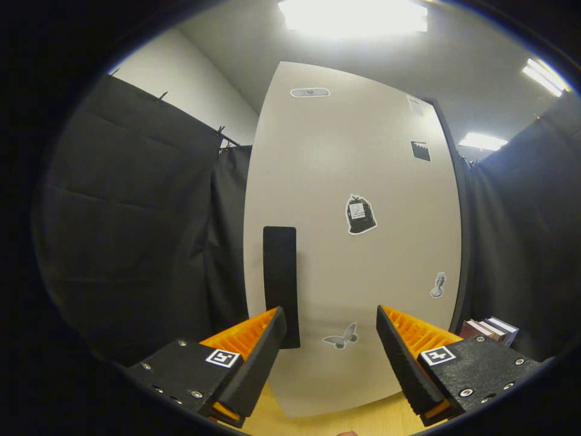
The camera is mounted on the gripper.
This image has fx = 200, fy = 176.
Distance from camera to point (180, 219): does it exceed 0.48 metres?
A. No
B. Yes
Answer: B
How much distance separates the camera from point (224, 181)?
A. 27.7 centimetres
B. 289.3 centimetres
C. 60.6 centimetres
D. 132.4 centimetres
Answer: D
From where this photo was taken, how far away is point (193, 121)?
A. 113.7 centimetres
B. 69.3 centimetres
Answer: A
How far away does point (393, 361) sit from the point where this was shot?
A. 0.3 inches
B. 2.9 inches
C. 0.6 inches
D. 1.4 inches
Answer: B
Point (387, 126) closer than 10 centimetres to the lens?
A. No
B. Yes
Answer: A
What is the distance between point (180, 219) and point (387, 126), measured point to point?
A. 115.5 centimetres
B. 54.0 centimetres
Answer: A
